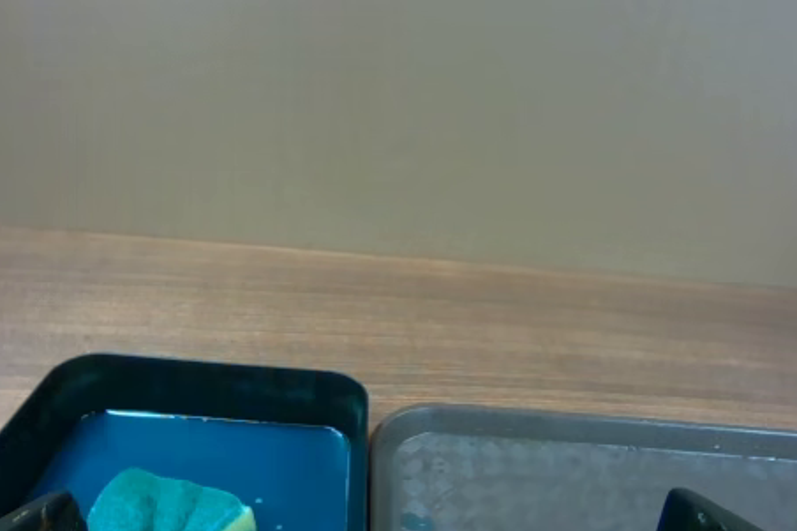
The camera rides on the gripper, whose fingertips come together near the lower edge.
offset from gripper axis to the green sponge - 89 mm left, 123 mm down
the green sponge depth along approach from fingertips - 116 mm
